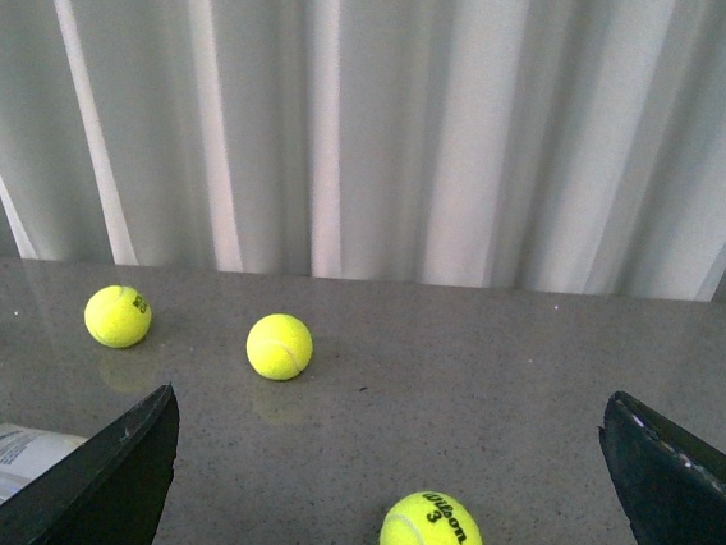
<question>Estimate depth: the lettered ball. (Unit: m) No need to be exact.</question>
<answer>0.31 m</answer>
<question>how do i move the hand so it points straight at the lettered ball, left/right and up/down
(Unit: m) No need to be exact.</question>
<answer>0.05 m right; 0.22 m down</answer>
